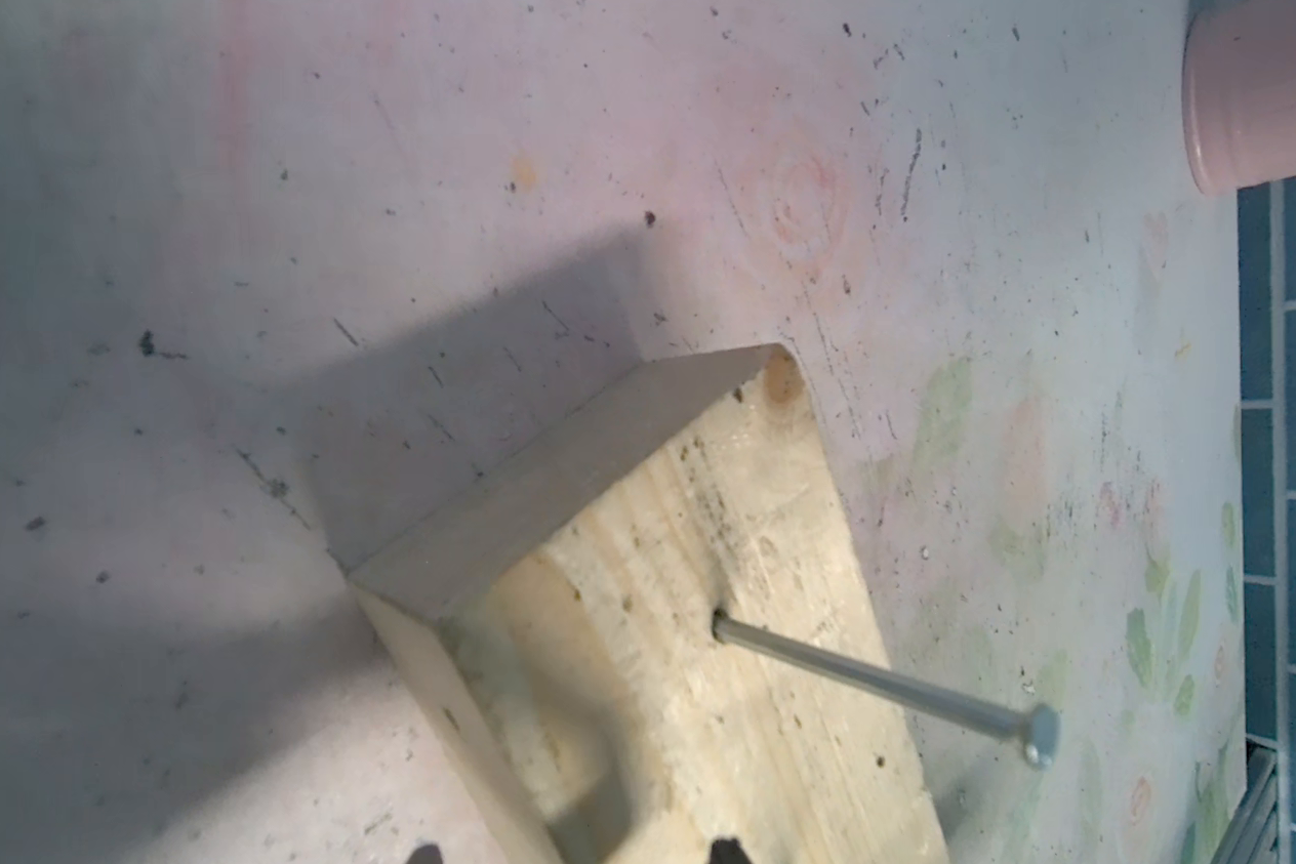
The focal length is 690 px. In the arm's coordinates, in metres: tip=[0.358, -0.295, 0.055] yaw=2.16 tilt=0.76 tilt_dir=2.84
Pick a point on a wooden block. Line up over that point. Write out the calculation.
Wooden block: at (634, 739)
Where the gripper would land: (571, 853)
Offset right in the image ≈ 0.011 m
Offset up in the image ≈ 0.012 m
Image right, in the arm's axes = (cos(yaw), sin(yaw)) = (cos(2.16), sin(2.16)) = (-0.556, 0.831)
Image up, in the arm's axes = (-sin(yaw), cos(yaw)) = (-0.831, -0.556)
Move = offset right × image right + offset up × image up = 0.011 × (-0.556, 0.831) + 0.012 × (-0.831, -0.556) = (-0.016, 0.002) m
Goal = tip + move = (0.358, -0.295) + (-0.016, 0.002) = (0.342, -0.293) m
Distance to move = √((-0.016)² + 0.002²) = 0.016 m
Lined up before the move (within 0.02 m)? 0.016 < 0.02, so yes
